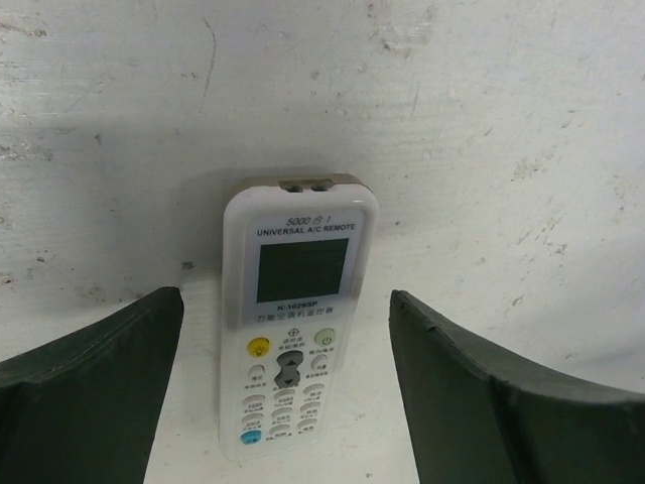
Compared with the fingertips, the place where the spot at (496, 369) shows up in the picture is lower.
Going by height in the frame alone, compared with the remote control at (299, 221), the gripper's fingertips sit lower.
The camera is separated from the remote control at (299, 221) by 13 cm.
